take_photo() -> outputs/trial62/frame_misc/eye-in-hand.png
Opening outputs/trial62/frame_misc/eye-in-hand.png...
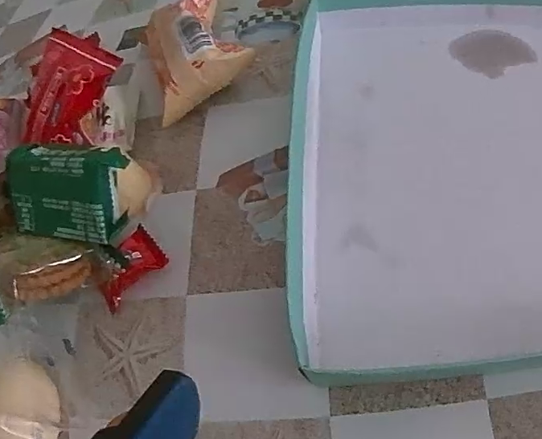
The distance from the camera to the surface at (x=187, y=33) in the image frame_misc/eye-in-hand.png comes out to 0.280 m.
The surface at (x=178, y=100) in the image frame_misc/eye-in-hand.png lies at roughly 0.281 m from the camera.
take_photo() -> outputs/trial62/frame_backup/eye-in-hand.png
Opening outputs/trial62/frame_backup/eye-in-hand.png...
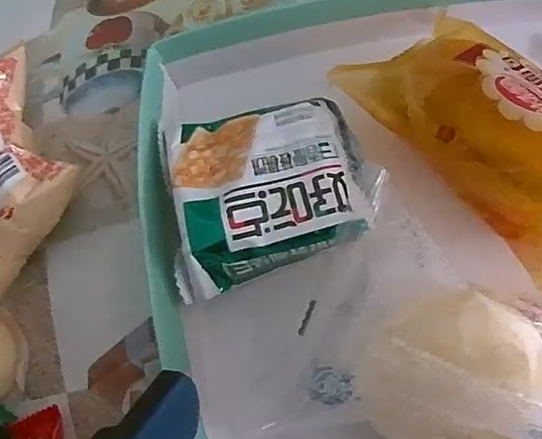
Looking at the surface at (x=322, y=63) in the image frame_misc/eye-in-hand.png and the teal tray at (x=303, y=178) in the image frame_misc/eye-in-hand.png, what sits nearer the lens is the teal tray at (x=303, y=178) in the image frame_misc/eye-in-hand.png.
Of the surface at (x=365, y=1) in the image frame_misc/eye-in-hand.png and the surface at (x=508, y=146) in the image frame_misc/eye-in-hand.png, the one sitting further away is the surface at (x=365, y=1) in the image frame_misc/eye-in-hand.png.
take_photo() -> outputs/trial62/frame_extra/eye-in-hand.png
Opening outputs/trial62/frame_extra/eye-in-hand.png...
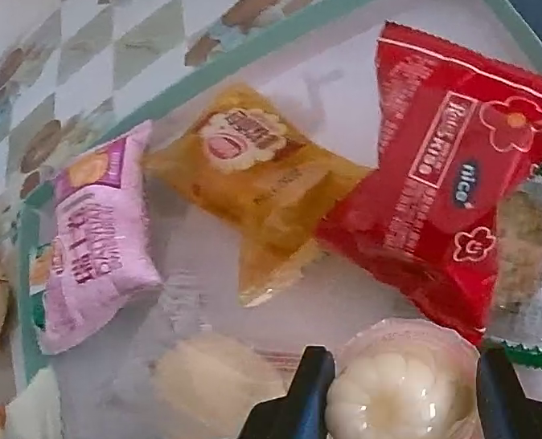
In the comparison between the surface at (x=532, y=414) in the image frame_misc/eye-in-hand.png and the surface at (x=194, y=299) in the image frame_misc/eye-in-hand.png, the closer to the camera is the surface at (x=532, y=414) in the image frame_misc/eye-in-hand.png.
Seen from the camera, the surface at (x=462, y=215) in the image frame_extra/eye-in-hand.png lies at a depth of 0.122 m.
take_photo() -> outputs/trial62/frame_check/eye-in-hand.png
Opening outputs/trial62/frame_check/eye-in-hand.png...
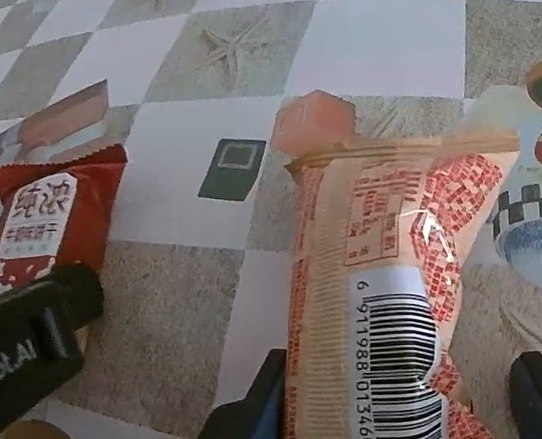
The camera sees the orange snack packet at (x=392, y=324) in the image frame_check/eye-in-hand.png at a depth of 0.088 m.
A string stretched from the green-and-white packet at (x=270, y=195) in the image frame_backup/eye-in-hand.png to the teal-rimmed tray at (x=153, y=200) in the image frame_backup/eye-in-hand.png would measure 0.041 m.
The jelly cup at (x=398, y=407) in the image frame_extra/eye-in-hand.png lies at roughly 0.105 m from the camera.
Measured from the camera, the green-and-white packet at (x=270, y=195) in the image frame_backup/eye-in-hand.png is 0.156 m away.
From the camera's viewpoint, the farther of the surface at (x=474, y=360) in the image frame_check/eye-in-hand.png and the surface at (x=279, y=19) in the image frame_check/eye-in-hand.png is the surface at (x=279, y=19) in the image frame_check/eye-in-hand.png.
